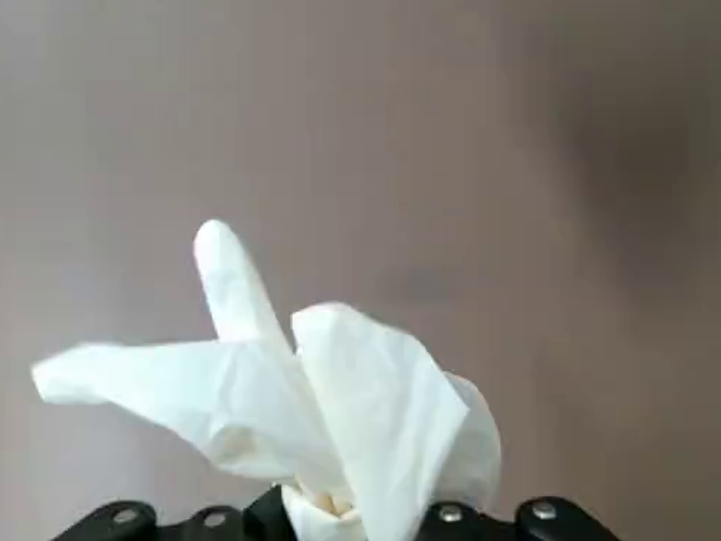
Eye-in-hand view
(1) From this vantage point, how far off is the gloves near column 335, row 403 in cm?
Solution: ~12.5 cm.
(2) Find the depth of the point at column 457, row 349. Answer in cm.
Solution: ~31.1 cm.
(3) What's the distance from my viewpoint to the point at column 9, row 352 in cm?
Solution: ~33.7 cm.
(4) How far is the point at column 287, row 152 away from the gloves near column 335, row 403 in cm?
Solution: ~20.1 cm.
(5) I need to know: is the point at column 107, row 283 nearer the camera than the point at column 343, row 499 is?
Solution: No.
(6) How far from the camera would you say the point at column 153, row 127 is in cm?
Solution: ~30.6 cm.
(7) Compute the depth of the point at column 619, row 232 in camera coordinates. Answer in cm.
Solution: ~29.1 cm.
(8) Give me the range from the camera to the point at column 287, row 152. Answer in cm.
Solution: ~30.1 cm.
